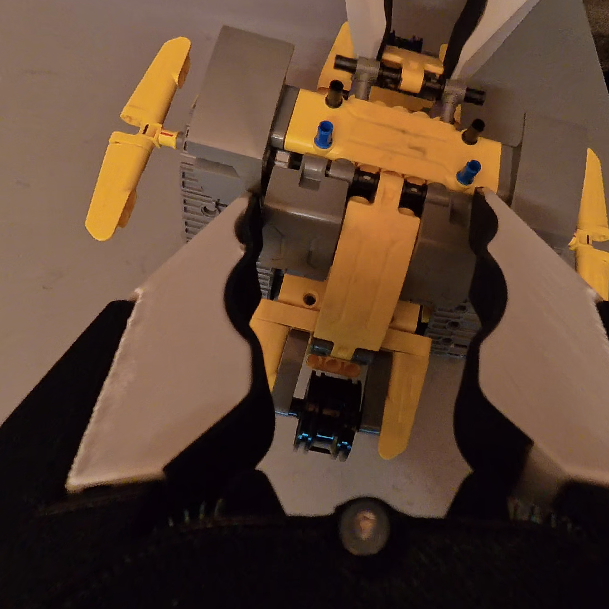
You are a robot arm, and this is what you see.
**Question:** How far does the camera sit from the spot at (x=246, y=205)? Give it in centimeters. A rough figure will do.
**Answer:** Around 12 cm

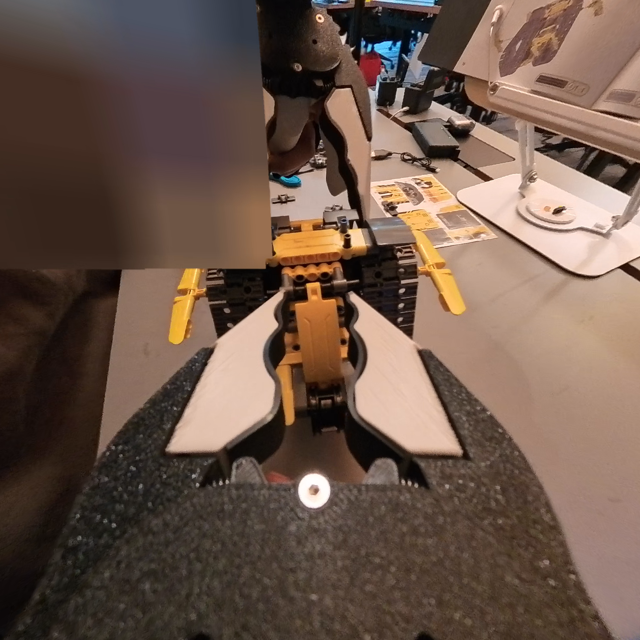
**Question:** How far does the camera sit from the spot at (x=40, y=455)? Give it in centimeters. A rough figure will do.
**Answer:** Around 18 cm

